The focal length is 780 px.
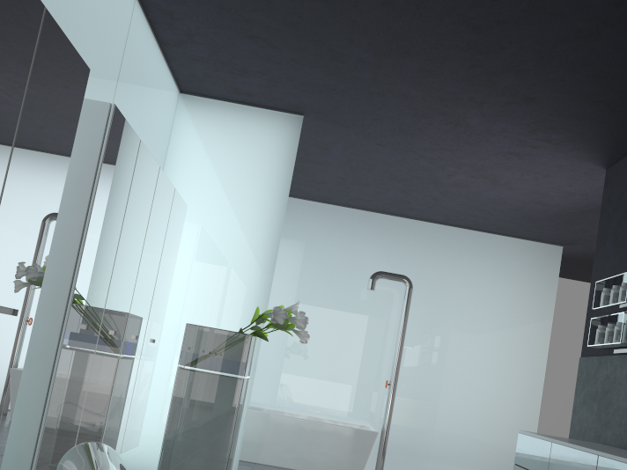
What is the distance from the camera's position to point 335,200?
11445mm

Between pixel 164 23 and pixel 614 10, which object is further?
pixel 164 23

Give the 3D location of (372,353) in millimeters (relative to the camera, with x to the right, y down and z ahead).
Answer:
(870, 1734, 11327)

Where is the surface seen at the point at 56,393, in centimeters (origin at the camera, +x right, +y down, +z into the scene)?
(-143, 89, 438)

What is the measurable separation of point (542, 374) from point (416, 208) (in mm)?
3117

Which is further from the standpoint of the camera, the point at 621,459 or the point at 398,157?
the point at 398,157

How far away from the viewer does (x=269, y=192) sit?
7.80 m

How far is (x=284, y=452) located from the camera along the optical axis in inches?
391

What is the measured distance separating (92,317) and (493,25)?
3279 millimetres

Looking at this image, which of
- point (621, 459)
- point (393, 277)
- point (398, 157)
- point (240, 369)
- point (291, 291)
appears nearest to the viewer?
point (621, 459)

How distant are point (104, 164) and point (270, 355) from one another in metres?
7.10

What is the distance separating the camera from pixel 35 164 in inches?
140

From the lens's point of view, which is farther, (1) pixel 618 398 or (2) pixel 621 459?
(1) pixel 618 398

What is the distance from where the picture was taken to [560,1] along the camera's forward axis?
4.91m

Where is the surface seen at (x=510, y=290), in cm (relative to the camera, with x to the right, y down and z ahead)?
(293, 83, 1150)

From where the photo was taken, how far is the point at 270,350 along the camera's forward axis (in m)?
11.3

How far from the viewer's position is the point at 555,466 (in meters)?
5.48

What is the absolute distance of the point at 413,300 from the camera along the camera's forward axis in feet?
37.6

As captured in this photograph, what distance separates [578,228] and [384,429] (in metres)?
3.77

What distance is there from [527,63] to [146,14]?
2.97 metres

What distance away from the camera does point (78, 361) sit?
15.4 feet

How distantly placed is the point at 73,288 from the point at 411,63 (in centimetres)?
326

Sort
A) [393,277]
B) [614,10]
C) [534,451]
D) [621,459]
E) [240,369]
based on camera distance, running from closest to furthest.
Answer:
[621,459] < [614,10] < [534,451] < [240,369] < [393,277]
